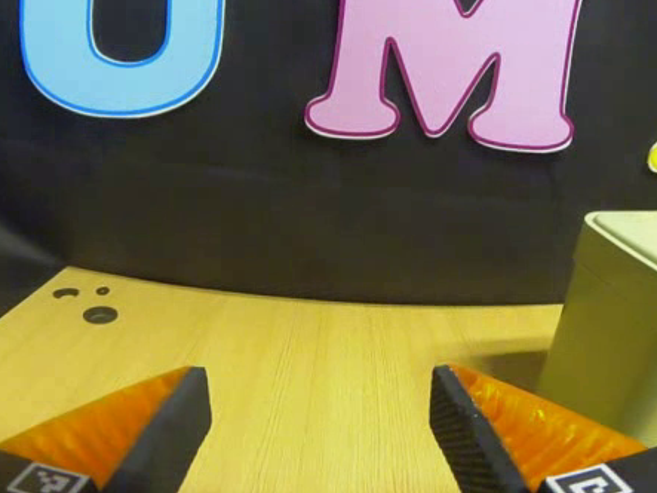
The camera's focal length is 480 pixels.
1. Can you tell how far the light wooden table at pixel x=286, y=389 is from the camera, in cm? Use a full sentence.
The depth of the light wooden table at pixel x=286, y=389 is 54.7 cm.
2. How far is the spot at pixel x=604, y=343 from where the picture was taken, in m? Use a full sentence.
The estimated depth of the spot at pixel x=604, y=343 from the camera is 0.372 m.
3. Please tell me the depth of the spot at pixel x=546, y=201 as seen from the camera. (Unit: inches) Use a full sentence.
Looking through the camera, the spot at pixel x=546, y=201 is about 24.0 in away.
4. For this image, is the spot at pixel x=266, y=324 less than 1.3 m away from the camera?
yep
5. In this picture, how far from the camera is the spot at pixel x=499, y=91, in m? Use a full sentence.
Along the camera's viewing axis, the spot at pixel x=499, y=91 is 0.540 m out.
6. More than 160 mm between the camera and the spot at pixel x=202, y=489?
yep
